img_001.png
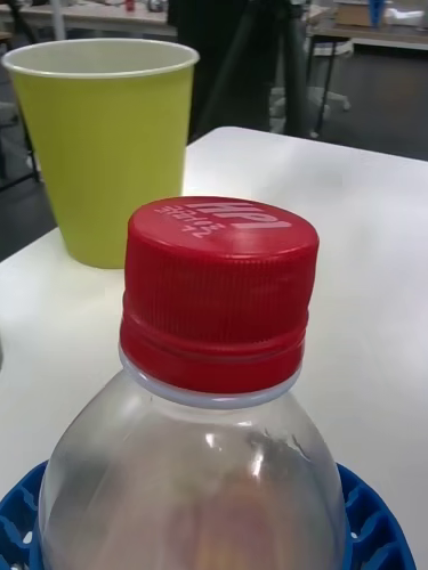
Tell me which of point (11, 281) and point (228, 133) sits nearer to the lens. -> point (11, 281)
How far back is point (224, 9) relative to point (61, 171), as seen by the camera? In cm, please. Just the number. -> 93.0
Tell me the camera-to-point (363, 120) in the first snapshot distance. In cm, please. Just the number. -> 362.2
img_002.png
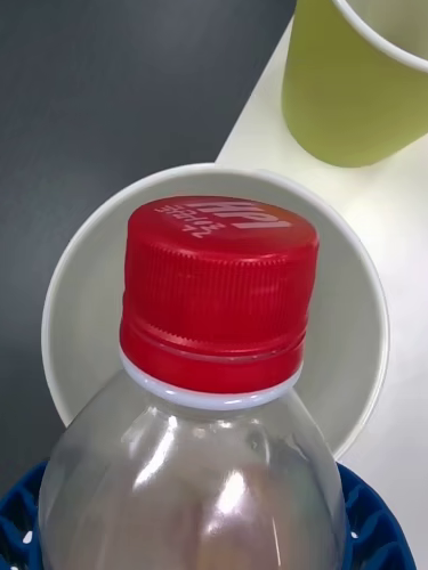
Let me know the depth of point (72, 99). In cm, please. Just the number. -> 122.8
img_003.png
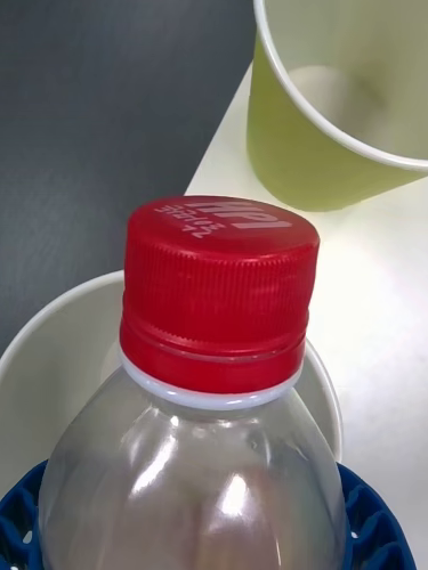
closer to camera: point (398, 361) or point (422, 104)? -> point (422, 104)
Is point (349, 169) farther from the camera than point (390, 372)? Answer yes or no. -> No.
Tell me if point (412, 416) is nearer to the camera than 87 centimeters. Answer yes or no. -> Yes.
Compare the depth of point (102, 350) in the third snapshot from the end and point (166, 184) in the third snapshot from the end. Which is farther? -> point (166, 184) in the third snapshot from the end
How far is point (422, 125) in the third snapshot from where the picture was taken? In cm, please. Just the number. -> 42.9
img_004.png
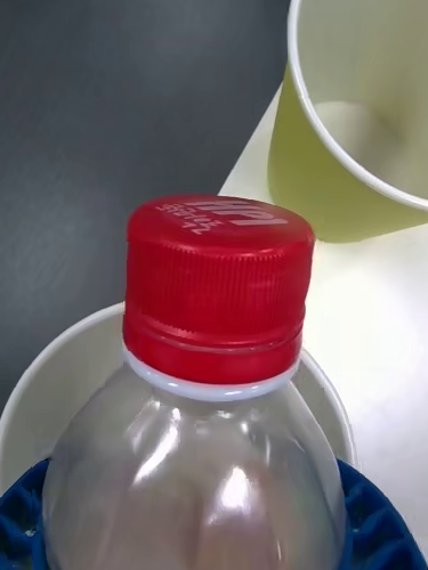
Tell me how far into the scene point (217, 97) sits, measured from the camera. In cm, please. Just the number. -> 129.6
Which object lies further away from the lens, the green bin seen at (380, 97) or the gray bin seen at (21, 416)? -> green bin
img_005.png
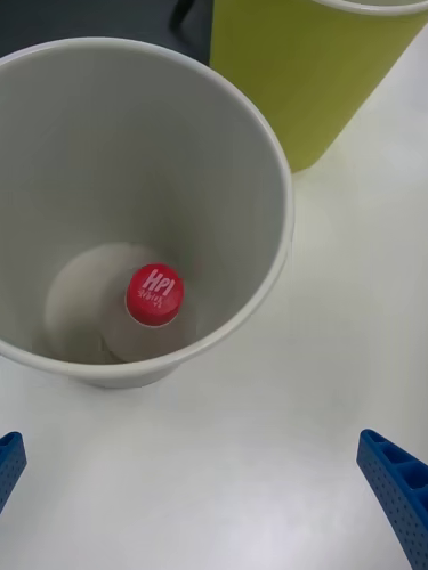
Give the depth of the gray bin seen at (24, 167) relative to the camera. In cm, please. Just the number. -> 32.4
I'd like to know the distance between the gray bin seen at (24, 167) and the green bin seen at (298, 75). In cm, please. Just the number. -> 23.9
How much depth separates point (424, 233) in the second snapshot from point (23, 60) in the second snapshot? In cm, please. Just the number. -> 71.7
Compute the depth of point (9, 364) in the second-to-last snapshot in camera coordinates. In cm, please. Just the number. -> 120.2
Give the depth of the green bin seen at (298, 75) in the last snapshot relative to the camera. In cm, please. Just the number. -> 39.6
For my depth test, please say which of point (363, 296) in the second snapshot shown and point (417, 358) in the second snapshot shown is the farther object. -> point (417, 358) in the second snapshot shown
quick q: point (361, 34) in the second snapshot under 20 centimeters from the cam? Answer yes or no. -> No.
